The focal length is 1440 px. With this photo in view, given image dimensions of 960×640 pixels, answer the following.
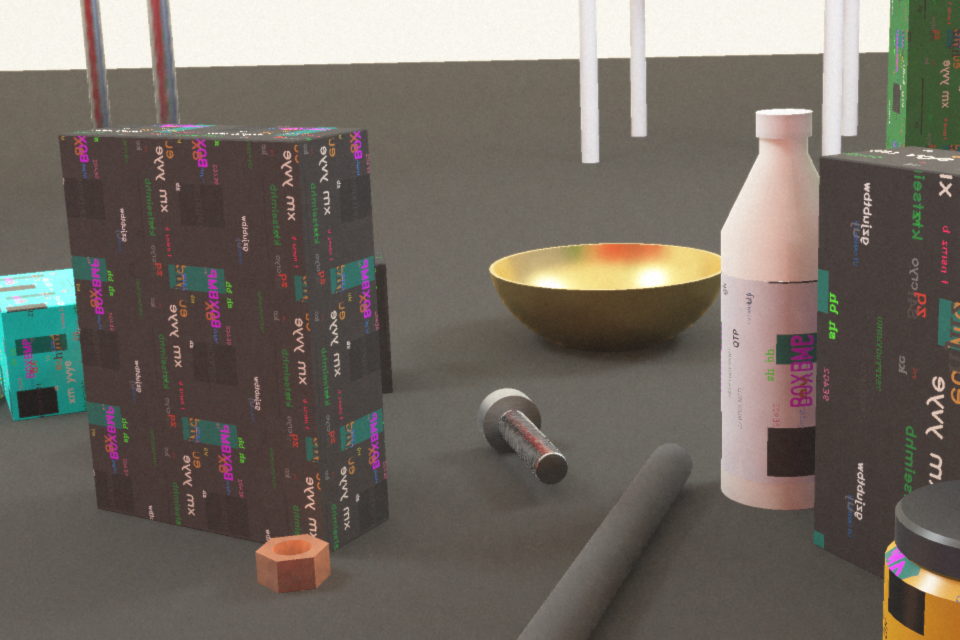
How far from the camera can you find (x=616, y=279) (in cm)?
126.2

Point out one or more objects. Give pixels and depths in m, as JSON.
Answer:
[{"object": "box", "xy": [230, 326], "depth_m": 0.758}, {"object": "nut", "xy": [293, 563], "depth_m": 0.713}]

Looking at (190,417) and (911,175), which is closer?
(911,175)

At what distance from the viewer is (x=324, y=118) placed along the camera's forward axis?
3.296m

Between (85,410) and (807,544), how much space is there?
543mm

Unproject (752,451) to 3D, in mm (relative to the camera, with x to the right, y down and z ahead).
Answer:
(151, 73, 799)

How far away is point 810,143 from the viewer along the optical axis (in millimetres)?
2467

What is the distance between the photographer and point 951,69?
0.775 metres

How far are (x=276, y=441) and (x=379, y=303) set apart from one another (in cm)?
29.6

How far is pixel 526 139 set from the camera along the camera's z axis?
2.701 metres

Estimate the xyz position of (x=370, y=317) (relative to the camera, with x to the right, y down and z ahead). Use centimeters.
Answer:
(-5.9, -0.1, 77.5)

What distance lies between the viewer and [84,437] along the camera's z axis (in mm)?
981

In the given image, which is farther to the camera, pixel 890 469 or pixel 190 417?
pixel 190 417

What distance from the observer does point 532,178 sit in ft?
7.117

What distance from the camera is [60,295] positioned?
41.41 inches

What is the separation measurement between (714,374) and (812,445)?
283 millimetres

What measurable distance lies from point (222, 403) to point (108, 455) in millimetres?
99

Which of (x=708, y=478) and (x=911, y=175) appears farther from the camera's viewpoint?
(x=708, y=478)
